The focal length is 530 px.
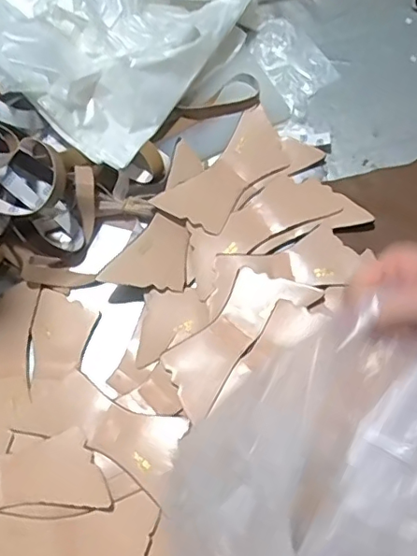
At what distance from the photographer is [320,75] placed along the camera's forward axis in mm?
824

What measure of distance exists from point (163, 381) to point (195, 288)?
12.8cm

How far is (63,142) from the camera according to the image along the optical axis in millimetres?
699

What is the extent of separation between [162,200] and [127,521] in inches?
15.55

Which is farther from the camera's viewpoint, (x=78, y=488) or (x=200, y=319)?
(x=200, y=319)

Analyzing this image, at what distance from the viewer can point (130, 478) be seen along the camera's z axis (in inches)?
23.90

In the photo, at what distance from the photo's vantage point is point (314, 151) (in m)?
0.755

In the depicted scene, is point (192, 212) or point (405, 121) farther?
point (405, 121)

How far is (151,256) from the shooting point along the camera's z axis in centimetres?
68.8

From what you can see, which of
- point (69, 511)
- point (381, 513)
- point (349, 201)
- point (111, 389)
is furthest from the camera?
point (349, 201)

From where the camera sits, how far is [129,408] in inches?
25.55

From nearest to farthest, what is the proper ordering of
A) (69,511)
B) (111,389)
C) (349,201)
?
1. (69,511)
2. (111,389)
3. (349,201)

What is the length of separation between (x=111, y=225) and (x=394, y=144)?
16.96 inches

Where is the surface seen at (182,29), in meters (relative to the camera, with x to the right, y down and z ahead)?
(-0.035, -0.344, 0.748)

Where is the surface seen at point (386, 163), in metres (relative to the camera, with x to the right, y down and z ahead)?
(0.264, -0.169, 0.774)

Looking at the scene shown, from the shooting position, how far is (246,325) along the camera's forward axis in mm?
674

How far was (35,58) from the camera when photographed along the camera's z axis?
0.667 meters

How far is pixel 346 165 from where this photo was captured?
0.768m

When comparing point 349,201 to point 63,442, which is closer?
point 63,442

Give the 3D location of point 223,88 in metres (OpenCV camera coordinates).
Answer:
(0.023, -0.277, 0.782)

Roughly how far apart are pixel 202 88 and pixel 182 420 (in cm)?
48.1

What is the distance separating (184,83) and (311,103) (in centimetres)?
19.4

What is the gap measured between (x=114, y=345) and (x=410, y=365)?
427 mm
